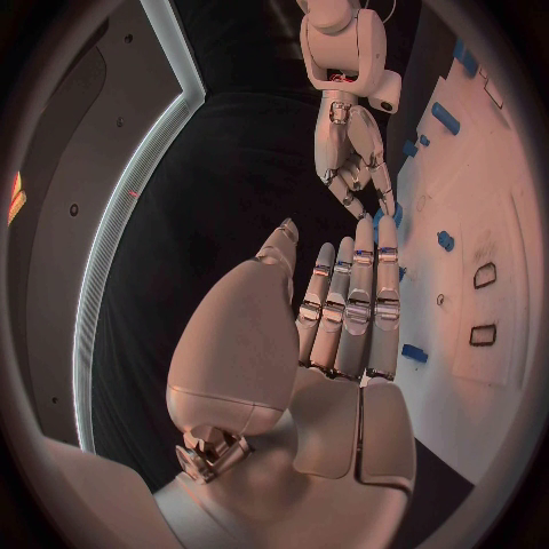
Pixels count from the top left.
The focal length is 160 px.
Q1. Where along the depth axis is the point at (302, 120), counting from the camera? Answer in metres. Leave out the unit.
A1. 0.693

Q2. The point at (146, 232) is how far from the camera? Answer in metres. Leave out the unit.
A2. 0.711

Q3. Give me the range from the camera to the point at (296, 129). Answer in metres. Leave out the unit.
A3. 0.686

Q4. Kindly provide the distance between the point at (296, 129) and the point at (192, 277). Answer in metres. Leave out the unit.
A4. 0.790

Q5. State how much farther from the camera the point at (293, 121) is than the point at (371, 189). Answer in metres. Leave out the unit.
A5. 0.100

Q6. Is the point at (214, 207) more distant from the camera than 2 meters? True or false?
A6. false

